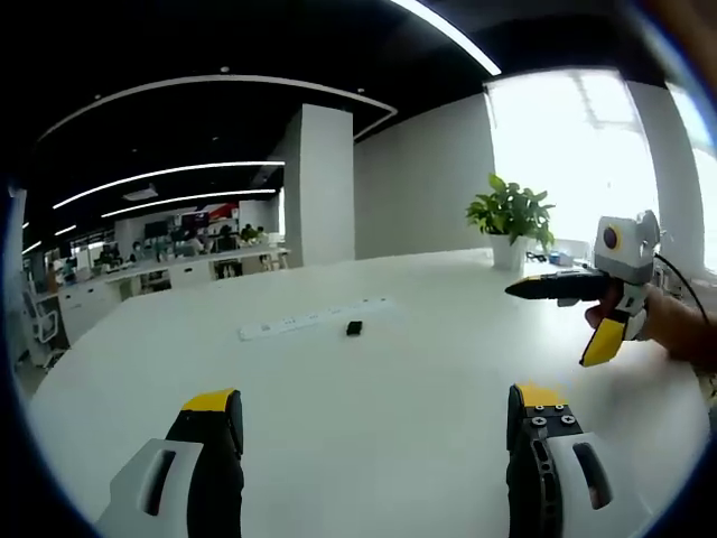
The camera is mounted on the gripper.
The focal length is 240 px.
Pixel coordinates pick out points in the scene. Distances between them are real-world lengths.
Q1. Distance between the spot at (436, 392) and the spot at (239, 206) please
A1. 622.5 centimetres

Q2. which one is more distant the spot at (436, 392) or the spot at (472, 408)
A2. the spot at (436, 392)

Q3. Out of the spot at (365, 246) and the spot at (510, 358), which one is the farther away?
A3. the spot at (365, 246)

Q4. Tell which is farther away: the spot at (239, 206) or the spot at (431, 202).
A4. the spot at (239, 206)

